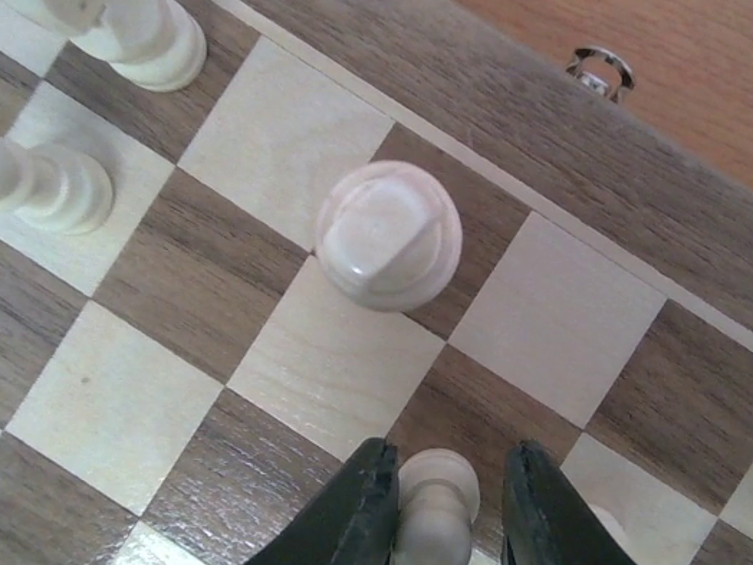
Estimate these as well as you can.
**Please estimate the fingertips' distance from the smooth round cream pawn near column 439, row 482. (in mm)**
5 mm.

